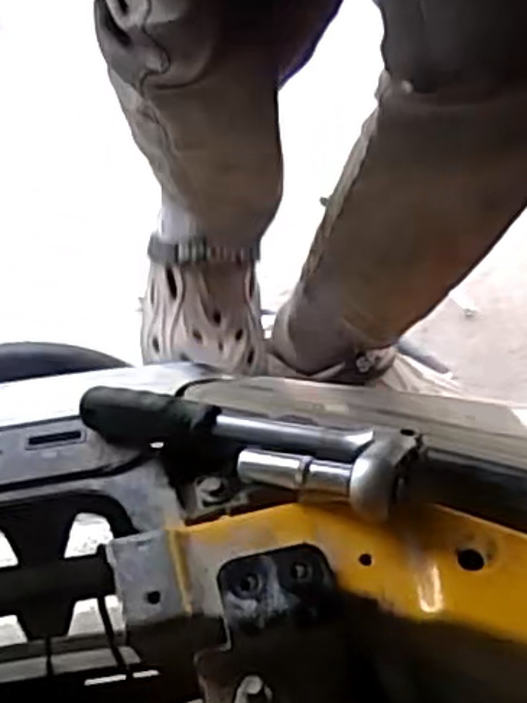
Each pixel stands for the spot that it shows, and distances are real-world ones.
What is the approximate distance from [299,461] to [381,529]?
52mm

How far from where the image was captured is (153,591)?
1.268ft

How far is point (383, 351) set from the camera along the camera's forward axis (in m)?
0.749

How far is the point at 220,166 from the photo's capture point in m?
0.514

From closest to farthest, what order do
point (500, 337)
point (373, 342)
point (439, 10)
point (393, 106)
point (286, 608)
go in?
point (286, 608) → point (439, 10) → point (393, 106) → point (373, 342) → point (500, 337)

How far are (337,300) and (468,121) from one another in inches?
8.89

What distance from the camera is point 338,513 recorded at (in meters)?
0.423

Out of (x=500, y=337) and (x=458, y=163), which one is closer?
(x=458, y=163)

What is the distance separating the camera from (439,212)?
57.4 centimetres

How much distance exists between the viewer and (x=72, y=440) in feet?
1.694

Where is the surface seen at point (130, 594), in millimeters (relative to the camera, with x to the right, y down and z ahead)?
(-59, 107, 383)

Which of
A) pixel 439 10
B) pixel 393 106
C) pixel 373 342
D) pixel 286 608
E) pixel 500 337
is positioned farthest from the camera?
pixel 500 337

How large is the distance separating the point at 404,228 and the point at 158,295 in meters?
0.254

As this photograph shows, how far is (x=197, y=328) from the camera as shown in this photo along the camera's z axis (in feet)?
2.427

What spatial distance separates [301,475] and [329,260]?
29.8 cm

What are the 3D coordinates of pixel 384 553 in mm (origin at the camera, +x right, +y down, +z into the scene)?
(56, 93, 402)

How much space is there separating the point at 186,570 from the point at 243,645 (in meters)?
0.043

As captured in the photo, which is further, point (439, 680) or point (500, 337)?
point (500, 337)

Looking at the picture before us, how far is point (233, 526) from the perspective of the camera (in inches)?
16.65

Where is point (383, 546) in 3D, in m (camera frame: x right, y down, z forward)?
(0.055, 0.090, 0.405)

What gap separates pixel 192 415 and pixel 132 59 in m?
0.190

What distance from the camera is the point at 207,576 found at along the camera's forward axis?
40.2 centimetres

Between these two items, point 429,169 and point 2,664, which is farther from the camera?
point 2,664
